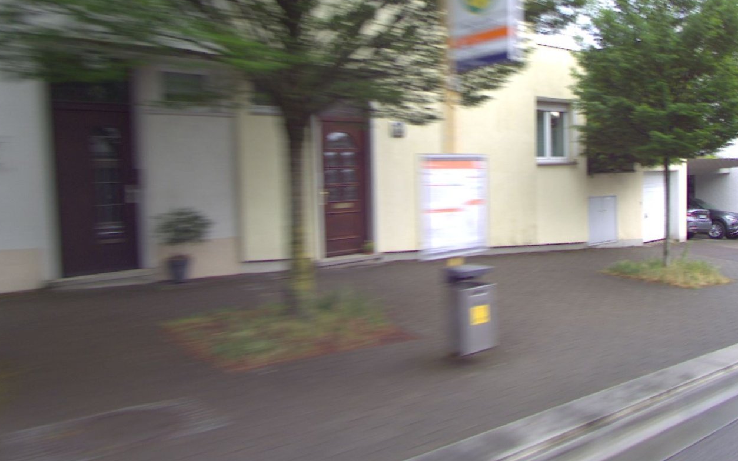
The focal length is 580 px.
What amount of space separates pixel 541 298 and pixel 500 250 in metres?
4.68

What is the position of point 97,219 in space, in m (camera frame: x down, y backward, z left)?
(-0.15, -8.21, 3.59)

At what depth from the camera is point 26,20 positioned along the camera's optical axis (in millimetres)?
3786

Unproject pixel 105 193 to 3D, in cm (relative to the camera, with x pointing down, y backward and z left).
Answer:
(-59, -993, 424)

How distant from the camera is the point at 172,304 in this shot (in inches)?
284

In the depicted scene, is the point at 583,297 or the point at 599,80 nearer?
the point at 583,297

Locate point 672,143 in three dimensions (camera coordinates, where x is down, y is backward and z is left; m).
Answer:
(-1.41, -9.30, -5.09)

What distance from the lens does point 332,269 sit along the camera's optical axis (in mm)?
9795

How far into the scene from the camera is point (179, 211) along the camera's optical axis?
8.32m

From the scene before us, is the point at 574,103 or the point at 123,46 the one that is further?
the point at 574,103

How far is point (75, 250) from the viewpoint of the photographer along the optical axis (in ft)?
26.5

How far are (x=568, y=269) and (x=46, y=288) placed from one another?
831 centimetres

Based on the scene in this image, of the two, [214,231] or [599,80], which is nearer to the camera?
[214,231]

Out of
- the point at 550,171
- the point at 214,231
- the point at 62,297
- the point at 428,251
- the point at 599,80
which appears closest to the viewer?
the point at 428,251

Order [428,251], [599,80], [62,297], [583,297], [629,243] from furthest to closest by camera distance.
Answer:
[629,243] → [599,80] → [583,297] → [62,297] → [428,251]

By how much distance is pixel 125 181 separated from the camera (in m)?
8.35

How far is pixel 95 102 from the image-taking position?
32.4ft

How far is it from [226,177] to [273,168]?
759 millimetres

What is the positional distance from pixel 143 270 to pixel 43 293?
1.18 meters

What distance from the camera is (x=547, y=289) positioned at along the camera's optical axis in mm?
8842

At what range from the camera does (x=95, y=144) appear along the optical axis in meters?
8.09

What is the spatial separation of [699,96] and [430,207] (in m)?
7.17

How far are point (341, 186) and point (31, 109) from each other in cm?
532
